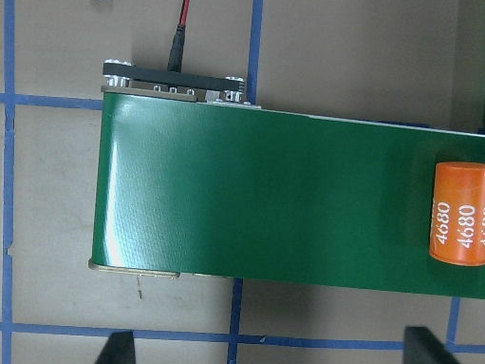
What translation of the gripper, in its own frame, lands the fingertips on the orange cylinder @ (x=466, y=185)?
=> right 0.177 m; up 0.030 m; forward 0.204 m
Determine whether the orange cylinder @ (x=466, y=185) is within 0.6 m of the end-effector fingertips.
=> yes
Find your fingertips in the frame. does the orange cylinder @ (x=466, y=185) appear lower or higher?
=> higher
